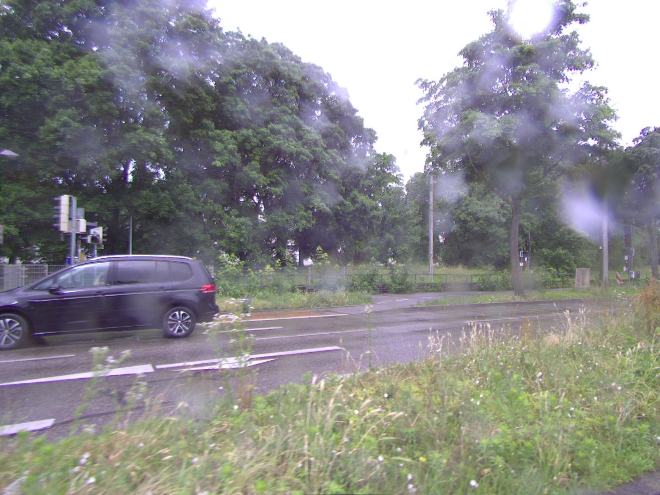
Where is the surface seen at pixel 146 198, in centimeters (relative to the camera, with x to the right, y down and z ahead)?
(-1024, -265, 2323)

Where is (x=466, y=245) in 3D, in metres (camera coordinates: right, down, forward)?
(14.18, -0.17, 41.35)

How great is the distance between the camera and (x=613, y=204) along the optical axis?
2331 cm

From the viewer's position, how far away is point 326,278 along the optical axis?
59.8ft

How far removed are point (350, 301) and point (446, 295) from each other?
3.98m

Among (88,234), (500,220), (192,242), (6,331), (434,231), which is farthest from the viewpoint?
(434,231)

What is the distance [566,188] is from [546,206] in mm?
2482

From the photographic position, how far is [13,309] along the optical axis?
763 centimetres

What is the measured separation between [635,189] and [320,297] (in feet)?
69.1

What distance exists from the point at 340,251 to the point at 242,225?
12.3 metres

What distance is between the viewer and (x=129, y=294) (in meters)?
8.11

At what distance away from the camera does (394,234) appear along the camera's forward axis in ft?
126

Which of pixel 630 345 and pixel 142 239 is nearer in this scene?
pixel 630 345

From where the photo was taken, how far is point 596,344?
563 centimetres

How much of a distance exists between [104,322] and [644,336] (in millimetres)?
9314

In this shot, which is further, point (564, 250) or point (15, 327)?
point (564, 250)

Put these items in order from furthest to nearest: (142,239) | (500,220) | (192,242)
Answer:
(500,220)
(192,242)
(142,239)

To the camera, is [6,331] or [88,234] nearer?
[6,331]

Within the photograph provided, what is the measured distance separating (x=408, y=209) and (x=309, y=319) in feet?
85.5

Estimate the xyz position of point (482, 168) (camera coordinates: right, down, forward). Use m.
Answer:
(6.59, -3.25, 17.25)

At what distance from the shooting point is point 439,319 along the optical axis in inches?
421

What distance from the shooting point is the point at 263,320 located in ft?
45.9

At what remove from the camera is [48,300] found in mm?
7572
